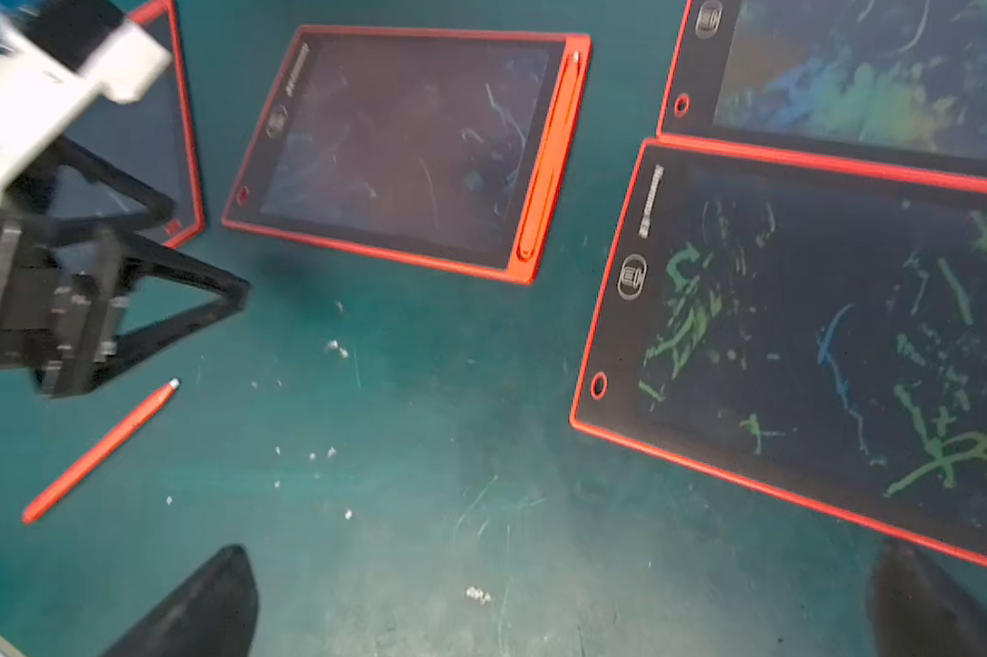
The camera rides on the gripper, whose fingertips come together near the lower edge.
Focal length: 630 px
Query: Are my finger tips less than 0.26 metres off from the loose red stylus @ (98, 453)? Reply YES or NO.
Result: NO
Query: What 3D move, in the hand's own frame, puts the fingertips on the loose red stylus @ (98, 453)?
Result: 0.279 metres to the left / 0.191 metres down / 0.221 metres forward
